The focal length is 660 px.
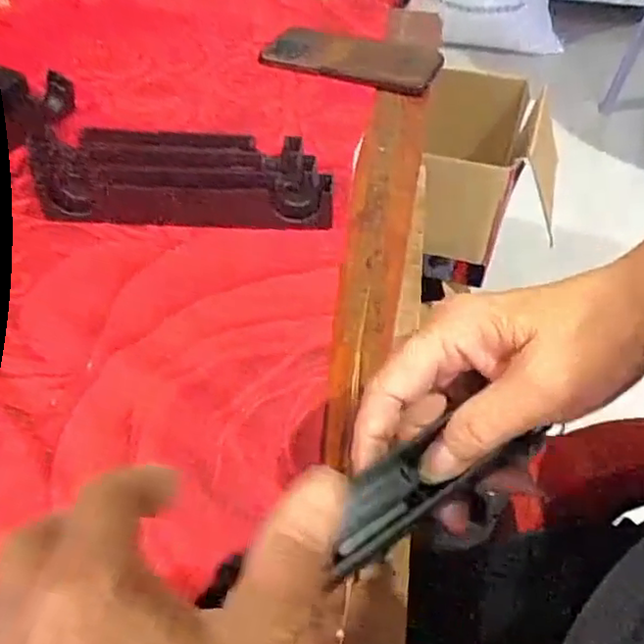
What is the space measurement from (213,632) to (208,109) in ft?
1.601

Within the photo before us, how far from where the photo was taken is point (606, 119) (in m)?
1.545

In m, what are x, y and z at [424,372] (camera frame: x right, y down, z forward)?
(0.041, 0.020, 0.263)

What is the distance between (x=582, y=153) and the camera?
1458 millimetres

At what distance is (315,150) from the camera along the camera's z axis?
0.515 m

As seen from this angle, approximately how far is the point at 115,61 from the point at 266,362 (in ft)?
1.308

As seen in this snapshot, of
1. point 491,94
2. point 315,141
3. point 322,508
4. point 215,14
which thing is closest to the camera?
point 322,508

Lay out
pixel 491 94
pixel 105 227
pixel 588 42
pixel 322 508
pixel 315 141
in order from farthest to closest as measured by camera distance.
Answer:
pixel 588 42 → pixel 491 94 → pixel 315 141 → pixel 105 227 → pixel 322 508

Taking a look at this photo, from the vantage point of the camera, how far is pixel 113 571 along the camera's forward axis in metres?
0.165

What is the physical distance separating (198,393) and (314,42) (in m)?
0.414

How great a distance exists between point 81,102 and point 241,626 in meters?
0.509

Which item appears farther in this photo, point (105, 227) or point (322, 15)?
point (322, 15)

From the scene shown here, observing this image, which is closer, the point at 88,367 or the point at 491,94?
the point at 88,367

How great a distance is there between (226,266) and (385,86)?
0.898 feet

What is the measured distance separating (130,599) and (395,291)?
0.285 metres

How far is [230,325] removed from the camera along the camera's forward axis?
1.261 ft

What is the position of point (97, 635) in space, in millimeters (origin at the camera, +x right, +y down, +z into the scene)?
(-50, 71, 149)

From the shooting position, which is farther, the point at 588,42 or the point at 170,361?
the point at 588,42

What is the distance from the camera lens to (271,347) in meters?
0.374

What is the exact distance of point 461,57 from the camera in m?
1.660

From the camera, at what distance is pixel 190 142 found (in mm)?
468

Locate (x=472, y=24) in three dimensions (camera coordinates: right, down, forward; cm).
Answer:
(38.0, -74.7, 165.5)

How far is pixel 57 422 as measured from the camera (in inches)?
13.15
